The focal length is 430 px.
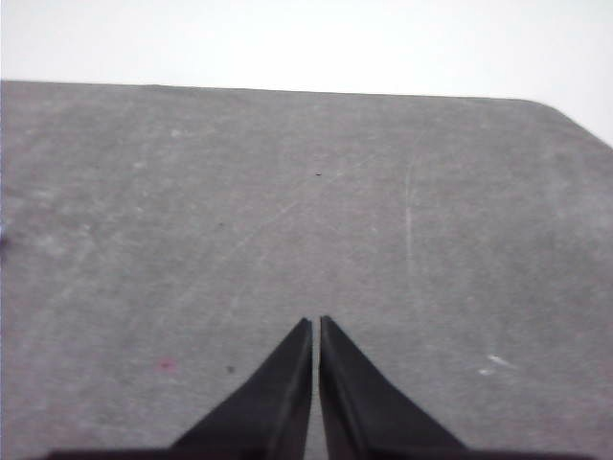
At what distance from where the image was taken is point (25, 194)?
0.394 metres

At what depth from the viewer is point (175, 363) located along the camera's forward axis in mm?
248

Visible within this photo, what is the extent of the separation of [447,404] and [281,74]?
1.868ft

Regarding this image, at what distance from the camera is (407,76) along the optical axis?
0.681 metres

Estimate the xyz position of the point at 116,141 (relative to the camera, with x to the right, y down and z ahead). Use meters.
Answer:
(-0.227, -0.100, 0.499)

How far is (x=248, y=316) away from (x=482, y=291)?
0.165 meters

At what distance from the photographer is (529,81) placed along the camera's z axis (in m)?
0.686

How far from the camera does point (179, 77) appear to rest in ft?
2.220

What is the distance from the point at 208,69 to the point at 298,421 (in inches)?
26.34

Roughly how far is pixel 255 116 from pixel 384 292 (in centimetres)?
37.2

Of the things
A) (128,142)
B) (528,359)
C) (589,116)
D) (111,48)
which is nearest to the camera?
(528,359)

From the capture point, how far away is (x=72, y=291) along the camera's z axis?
29.2 cm

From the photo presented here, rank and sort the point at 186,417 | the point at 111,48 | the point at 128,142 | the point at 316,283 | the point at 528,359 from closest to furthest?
the point at 186,417
the point at 528,359
the point at 316,283
the point at 128,142
the point at 111,48

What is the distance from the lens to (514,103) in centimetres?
68.7

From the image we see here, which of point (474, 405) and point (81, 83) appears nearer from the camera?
point (474, 405)

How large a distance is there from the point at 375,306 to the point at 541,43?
0.575 metres

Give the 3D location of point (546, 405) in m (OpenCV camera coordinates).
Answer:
(0.125, 0.096, 0.235)

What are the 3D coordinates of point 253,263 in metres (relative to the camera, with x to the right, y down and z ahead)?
(-0.046, 0.026, 0.327)

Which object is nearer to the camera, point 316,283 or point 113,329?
point 113,329

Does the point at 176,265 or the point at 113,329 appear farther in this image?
the point at 176,265

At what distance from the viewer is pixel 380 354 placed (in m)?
0.260

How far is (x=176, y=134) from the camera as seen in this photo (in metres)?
0.523

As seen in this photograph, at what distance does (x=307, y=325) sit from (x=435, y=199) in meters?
0.328
